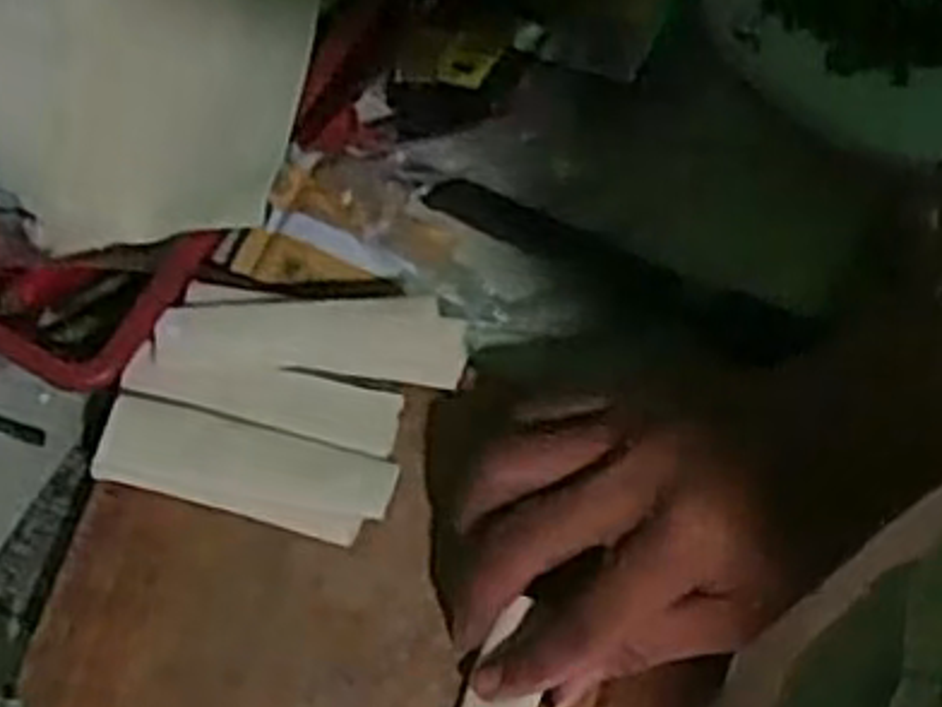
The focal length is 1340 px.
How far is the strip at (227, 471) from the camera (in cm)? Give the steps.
Endpoints: (102, 434), (386, 511)
Real size ≈ 10.3 cm
Size in the image = √((386 - 102)² + (511 - 434)²) = 294 px
Distance from the camera = focal length × real size / size in the image = 1340 × 10.3 / 294 = 46.9 cm
